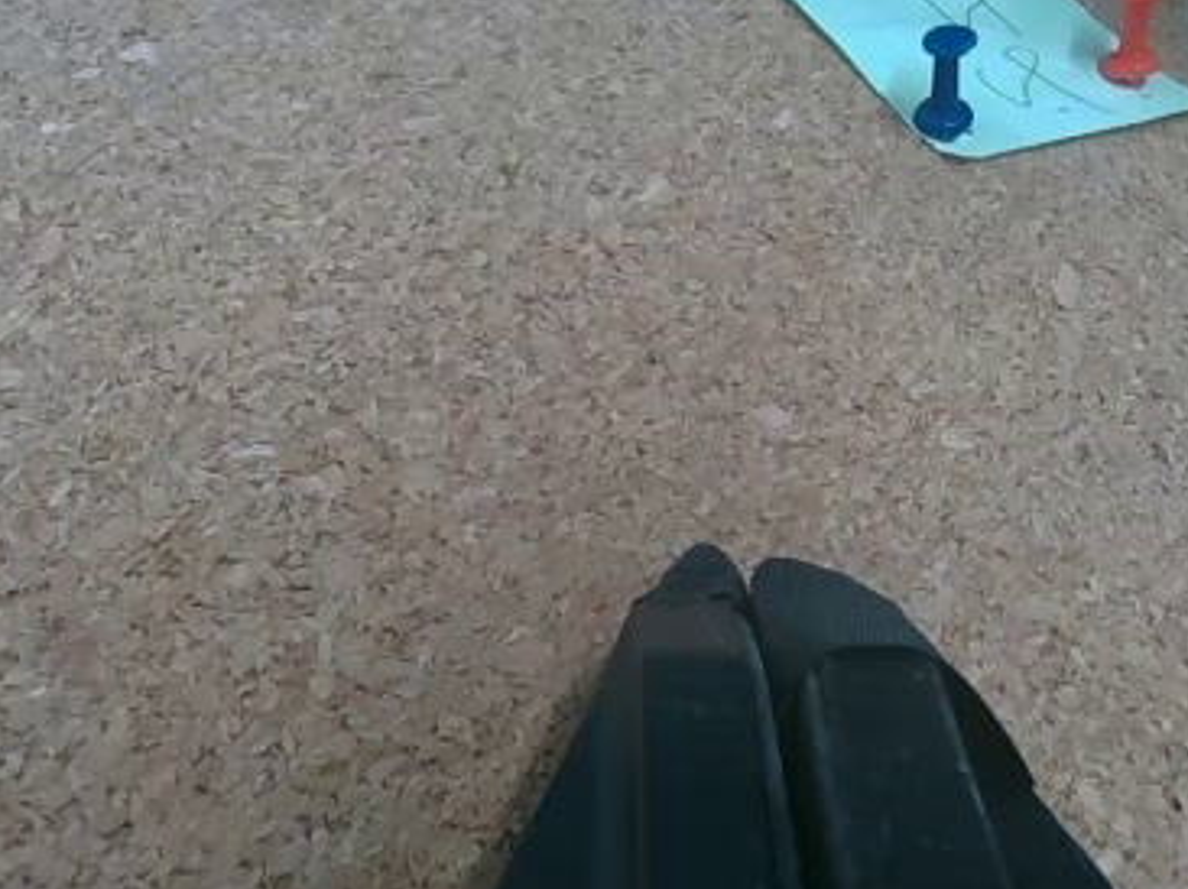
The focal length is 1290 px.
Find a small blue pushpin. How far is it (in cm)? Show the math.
Pixel: (942, 115)
Opposite edges: (941, 141), (946, 27)
Size in pixels = sqrt((946 - 941)^2 + (141 - 27)^2) = 114 px
Actual size ≈ 1.4 cm
Distance = focal length * actual size / size in pixels = 1290 * 1.4 / 114 = 15.8 cm
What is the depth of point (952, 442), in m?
0.127
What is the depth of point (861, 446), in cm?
12.5
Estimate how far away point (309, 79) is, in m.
0.147
